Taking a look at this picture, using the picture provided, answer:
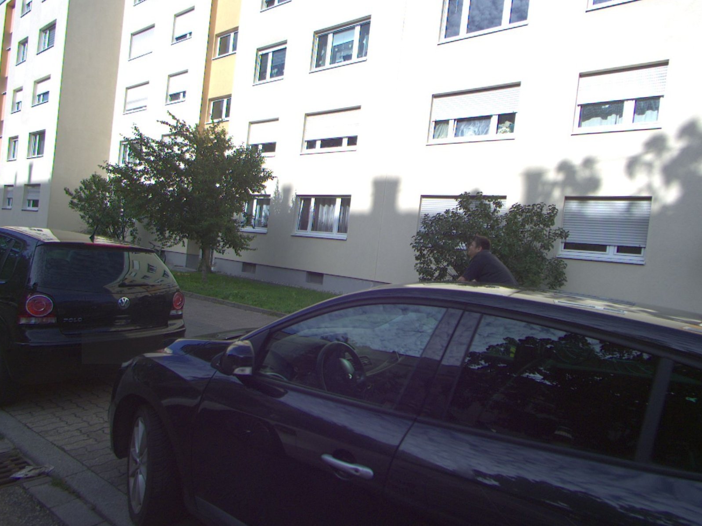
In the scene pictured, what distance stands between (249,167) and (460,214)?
5.99 metres

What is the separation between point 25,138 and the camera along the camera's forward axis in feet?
82.9

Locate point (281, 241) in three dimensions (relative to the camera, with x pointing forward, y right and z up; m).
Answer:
(15.67, -2.50, 0.73)

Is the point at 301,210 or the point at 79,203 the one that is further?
the point at 79,203

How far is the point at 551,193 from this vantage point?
10083mm

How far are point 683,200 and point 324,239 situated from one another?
9564 millimetres

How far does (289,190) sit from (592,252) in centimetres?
992

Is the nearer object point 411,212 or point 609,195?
point 609,195

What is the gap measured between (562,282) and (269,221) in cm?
1045

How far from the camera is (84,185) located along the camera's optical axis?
19683mm

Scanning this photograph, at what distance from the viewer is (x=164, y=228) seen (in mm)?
13352

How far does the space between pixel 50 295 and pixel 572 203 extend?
1000 centimetres

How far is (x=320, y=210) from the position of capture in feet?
50.1

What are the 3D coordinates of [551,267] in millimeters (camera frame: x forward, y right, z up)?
(9840, 4635, -89)

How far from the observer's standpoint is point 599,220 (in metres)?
9.53

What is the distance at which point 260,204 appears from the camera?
17.4 m

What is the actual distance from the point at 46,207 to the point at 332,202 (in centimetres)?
1672

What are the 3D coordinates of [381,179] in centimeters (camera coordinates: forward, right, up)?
(1312, 92, 241)

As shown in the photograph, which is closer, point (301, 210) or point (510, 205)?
point (510, 205)

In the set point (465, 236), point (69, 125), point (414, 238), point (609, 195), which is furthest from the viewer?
point (69, 125)

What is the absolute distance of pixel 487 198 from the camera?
29.9ft

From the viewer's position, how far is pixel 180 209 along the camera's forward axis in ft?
40.6

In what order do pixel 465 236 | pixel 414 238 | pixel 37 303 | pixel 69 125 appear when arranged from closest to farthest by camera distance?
1. pixel 37 303
2. pixel 465 236
3. pixel 414 238
4. pixel 69 125
